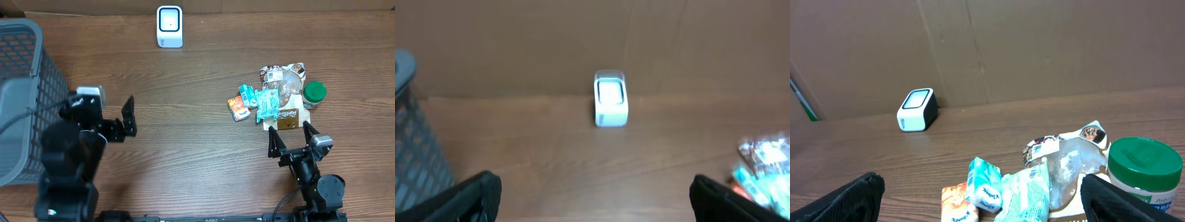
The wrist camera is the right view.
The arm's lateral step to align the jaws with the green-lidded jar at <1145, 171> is 164 millimeters right.
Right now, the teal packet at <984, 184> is 209 millimeters from the gripper tips.
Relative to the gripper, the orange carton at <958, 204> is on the left.
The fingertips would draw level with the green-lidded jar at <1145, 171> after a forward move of 90 millimeters.
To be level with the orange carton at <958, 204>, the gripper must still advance 132 millimeters.
